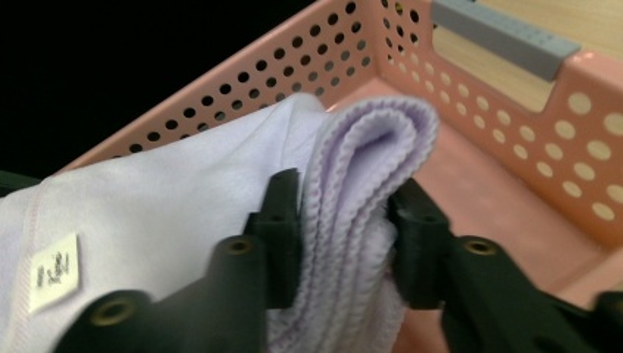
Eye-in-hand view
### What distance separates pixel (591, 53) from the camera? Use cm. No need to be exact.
Approx. 13 centimetres

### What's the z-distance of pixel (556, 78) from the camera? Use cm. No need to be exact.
Approx. 14 centimetres

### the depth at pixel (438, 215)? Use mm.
Approx. 78 millimetres

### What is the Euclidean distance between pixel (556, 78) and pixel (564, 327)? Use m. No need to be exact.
Approx. 0.13 metres

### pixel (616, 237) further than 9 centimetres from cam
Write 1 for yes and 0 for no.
1

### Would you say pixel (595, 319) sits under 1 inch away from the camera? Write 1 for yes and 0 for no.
0

